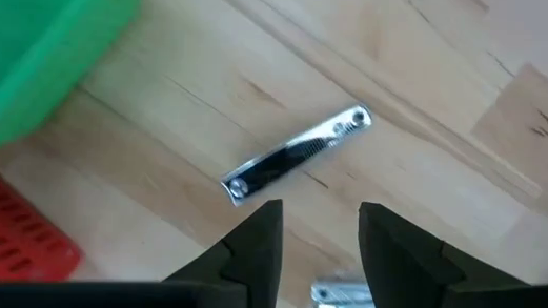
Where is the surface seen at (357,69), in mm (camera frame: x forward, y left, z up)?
(168, -41, 42)

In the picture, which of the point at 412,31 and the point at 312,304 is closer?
the point at 412,31

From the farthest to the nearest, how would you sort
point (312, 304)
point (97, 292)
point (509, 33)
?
point (312, 304) > point (509, 33) > point (97, 292)

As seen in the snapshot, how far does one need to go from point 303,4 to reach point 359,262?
13.7 cm

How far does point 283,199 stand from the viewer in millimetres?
181

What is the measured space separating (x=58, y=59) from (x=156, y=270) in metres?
0.119

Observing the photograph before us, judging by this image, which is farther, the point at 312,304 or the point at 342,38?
the point at 312,304

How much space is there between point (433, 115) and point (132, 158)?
15.8 cm

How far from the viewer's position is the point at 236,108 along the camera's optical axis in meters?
0.175

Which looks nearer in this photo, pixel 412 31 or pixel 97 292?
pixel 97 292

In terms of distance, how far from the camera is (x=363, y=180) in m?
0.177

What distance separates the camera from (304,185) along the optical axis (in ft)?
0.589

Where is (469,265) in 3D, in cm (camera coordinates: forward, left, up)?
(6.3, -3.7, -2.1)

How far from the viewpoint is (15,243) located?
155 mm

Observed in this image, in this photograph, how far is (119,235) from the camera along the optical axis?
190 millimetres

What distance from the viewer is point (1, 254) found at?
0.145 m

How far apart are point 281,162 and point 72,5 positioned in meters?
0.105

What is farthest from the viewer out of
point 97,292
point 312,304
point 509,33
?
point 312,304

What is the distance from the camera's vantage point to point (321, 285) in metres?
0.186

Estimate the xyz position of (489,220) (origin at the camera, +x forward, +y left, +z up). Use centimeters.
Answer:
(17.6, -11.5, -3.5)

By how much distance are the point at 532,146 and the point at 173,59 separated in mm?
189

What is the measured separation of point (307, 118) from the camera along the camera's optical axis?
0.570ft

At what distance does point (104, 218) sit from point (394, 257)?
0.165 metres
